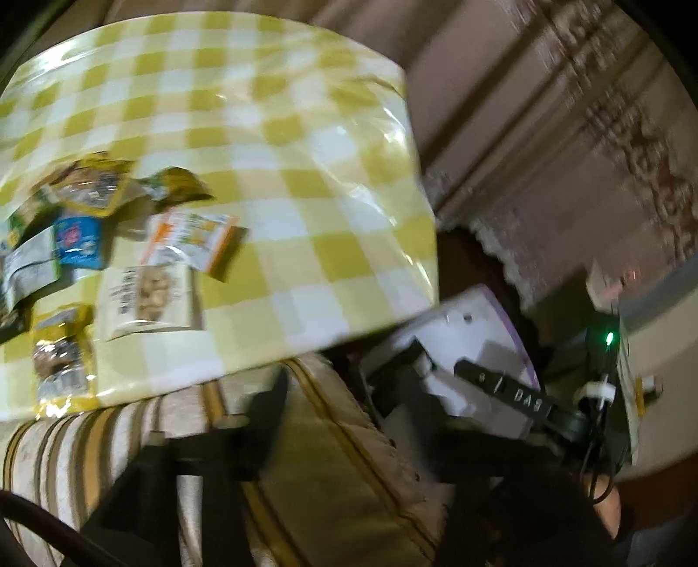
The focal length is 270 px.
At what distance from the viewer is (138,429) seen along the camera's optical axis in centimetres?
11.9

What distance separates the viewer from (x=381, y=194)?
31.7cm

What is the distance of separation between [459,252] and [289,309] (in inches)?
61.45

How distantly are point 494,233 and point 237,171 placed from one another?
5.320 ft

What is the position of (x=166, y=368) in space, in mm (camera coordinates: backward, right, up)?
(-158, -128, -48)

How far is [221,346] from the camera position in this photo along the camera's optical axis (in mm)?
184

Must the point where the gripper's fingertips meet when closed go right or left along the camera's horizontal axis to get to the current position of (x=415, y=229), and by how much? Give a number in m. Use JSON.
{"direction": "right", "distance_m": 0.089}

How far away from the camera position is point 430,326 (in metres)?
0.477

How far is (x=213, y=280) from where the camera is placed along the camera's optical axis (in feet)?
0.666

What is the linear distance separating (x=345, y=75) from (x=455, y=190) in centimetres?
89.6

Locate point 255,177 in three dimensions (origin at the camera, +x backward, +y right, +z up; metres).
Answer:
(-0.273, -0.102, 0.141)

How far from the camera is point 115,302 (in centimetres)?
14.6

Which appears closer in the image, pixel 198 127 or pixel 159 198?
pixel 159 198

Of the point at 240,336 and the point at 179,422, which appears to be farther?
the point at 240,336

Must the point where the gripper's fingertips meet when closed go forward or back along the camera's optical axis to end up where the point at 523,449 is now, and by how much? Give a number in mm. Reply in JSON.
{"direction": "back", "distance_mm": 73}

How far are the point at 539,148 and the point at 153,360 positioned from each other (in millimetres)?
1514

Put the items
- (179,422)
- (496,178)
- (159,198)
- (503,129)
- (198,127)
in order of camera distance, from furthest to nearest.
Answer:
(496,178) > (503,129) > (198,127) > (159,198) > (179,422)

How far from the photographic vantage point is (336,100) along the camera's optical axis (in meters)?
0.294

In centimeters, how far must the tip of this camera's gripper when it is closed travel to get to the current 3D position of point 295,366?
7.6

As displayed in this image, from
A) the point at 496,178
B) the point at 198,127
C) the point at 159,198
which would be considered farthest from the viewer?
the point at 496,178

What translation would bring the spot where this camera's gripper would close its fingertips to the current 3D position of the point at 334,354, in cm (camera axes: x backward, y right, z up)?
(-11.9, -0.9, -1.6)

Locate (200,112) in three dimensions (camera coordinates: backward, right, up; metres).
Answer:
(-0.288, -0.216, 0.284)

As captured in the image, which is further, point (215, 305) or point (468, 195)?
point (468, 195)

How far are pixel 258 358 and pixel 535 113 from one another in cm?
115.7

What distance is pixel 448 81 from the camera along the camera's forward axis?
1.666 feet

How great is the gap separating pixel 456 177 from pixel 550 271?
90.1 centimetres

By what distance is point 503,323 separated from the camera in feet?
1.367
